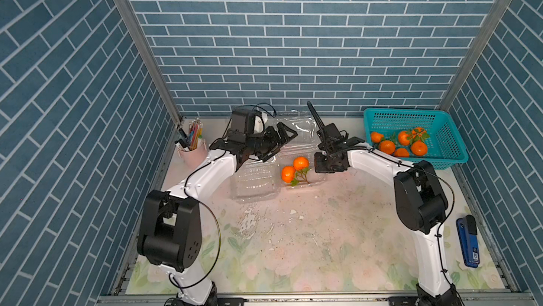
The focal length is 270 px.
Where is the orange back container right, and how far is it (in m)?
(418, 148), 1.076 m
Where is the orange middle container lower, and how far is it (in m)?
(419, 130), 1.103 m
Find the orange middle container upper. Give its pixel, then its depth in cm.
(403, 136), 109.8 cm
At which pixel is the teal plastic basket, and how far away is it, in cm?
(445, 149), 108.4 cm
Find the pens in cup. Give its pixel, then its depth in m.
(188, 141), 1.003 m
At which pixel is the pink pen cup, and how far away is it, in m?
(190, 158), 1.009 m
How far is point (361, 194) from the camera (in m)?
0.995
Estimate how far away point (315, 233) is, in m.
0.895
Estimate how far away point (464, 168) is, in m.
1.093
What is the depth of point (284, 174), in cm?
98.1
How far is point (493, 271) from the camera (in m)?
0.828
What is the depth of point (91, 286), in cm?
75.0
